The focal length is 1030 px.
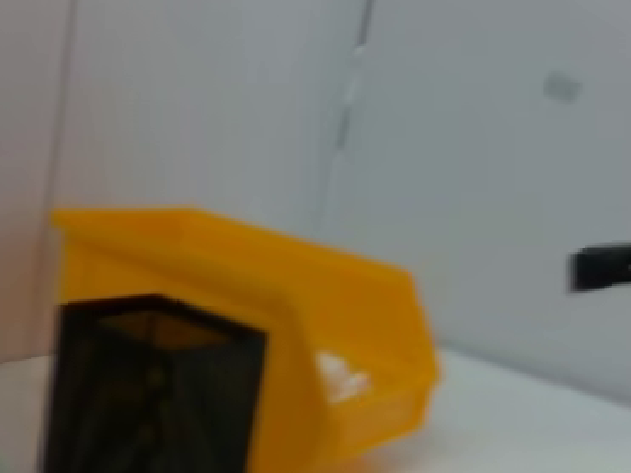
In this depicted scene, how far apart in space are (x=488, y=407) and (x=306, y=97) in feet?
1.09

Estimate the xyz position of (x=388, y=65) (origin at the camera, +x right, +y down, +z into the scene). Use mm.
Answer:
(69, -164, 1018)

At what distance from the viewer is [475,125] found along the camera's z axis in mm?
984

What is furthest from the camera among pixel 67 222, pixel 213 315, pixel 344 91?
pixel 344 91

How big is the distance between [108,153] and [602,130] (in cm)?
44.1

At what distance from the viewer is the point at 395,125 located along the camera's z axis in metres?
1.02

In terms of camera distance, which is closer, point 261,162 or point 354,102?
point 261,162

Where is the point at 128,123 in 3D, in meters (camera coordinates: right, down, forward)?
(-0.137, -0.084, 0.757)

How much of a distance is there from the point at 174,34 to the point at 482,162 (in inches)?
13.36

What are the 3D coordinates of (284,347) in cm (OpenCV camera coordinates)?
(-1.6, 6.0, 55.3)

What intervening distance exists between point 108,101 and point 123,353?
0.34 meters

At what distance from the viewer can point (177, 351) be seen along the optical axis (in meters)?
0.42

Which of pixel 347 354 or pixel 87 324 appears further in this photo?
pixel 347 354

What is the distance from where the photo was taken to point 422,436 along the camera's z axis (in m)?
0.73

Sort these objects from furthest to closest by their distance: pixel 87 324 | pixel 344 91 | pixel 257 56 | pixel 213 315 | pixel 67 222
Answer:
1. pixel 344 91
2. pixel 257 56
3. pixel 67 222
4. pixel 213 315
5. pixel 87 324

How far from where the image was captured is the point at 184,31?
790mm

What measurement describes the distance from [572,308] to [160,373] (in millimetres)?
601

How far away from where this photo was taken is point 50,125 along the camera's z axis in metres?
0.69

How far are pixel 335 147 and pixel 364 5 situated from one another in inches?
5.39

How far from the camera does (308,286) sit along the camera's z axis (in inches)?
27.20

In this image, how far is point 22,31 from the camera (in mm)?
649

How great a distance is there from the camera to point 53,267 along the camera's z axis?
0.73 m

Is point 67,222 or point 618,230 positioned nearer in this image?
point 67,222
